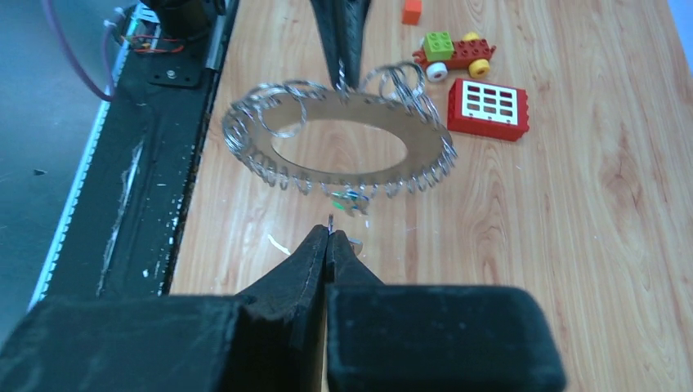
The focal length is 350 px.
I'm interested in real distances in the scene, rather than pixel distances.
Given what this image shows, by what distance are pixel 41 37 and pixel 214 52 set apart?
237 millimetres

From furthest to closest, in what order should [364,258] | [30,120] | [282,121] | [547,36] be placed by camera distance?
1. [547,36]
2. [30,120]
3. [364,258]
4. [282,121]

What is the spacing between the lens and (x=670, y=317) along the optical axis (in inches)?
16.11

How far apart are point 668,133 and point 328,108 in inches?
22.97

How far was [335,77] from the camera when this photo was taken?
0.151m

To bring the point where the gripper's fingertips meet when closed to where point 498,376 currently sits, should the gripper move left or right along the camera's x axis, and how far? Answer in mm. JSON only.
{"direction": "right", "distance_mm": 19}

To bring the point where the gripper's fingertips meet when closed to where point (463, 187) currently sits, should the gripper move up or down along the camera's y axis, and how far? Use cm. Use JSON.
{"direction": "up", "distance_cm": 2.6}

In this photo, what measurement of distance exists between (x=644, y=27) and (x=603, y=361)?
21.08 inches

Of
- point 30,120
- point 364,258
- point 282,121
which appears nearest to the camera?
point 282,121

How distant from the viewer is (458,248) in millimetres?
420

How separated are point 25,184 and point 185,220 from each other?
19.0 cm

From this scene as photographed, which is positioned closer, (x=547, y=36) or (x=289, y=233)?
(x=289, y=233)

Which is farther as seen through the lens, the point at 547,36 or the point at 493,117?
the point at 547,36

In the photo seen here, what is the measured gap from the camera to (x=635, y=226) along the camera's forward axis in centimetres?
44.6

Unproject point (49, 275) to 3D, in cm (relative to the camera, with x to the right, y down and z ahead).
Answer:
(-31.7, 8.8, 37.5)

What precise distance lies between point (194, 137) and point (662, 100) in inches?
26.57

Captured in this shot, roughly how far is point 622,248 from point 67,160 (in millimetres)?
693

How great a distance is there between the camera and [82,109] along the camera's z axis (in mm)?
445

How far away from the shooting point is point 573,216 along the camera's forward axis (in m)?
0.445

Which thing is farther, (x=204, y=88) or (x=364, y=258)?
(x=204, y=88)

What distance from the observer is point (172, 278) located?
1.286 feet

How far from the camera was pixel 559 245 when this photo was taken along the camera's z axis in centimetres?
43.0

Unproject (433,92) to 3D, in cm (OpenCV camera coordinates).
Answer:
(12.8, -14.3, 49.5)

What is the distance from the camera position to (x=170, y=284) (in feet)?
1.279

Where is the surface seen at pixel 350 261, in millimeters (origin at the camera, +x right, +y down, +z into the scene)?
(2, 20, 105)

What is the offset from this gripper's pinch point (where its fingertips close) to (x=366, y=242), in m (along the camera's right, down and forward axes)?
(0.034, 0.039, 0.265)

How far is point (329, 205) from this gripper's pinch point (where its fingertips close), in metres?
0.279
